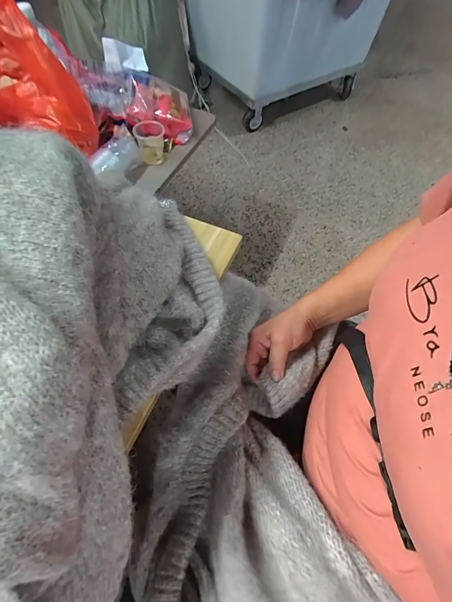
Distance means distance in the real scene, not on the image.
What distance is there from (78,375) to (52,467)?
0.180 ft

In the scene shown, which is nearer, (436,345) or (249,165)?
(436,345)

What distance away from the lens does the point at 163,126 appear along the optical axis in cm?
74.0

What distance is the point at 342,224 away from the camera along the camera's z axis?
140.3 cm

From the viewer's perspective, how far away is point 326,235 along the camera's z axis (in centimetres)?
137.5

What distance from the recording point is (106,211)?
13.07 inches

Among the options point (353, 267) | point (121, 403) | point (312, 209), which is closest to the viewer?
point (121, 403)

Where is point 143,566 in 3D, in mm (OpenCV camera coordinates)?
(-84, 271, 345)

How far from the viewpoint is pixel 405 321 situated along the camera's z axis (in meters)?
0.226

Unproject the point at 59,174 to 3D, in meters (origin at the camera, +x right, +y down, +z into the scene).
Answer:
(-0.128, -0.098, 0.255)

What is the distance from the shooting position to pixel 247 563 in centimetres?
30.3

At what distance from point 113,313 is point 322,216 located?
130.5cm

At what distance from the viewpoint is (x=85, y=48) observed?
132.7cm

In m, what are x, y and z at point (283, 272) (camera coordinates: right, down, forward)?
(0.221, -0.109, 1.270)

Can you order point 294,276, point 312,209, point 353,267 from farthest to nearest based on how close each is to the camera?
point 312,209 > point 294,276 > point 353,267

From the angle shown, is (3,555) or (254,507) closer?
(3,555)

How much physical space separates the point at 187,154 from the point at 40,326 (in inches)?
28.05

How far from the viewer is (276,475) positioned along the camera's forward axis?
36.6 centimetres

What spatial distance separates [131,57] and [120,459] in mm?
925

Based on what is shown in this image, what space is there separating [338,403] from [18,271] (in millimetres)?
292

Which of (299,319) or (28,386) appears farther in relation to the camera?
(299,319)

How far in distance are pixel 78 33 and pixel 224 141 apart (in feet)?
2.310

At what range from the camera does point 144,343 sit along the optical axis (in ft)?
1.123
